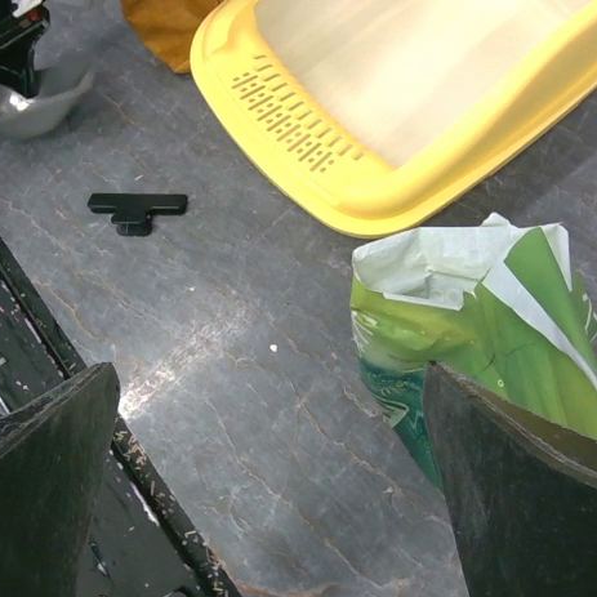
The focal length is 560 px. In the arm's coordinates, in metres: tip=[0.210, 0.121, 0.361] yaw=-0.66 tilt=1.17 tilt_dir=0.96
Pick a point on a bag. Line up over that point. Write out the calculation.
Bag: at (469, 302)
Where the gripper would land: (318, 441)
Gap right in the image ≈ 0.084 m
Gap up in the image ≈ 0.054 m
Image right, in the arm's axes = (cos(yaw), sin(yaw)) = (cos(-0.66), sin(-0.66)) = (0.790, -0.613)
Image up, in the arm's axes = (-sin(yaw), cos(yaw)) = (0.613, 0.790)
Move = gap right * image right + gap up * image up = 0.084 * (0.790, -0.613) + 0.054 * (0.613, 0.790) = (0.099, -0.009) m
New position = tip + move = (0.210, 0.121) + (0.099, -0.009) = (0.309, 0.112) m
Distance to move = sqrt(0.099^2 + (-0.009)^2) = 0.099 m
Already lined up (within 0.02 m)? 0.099 >= 0.02, so no
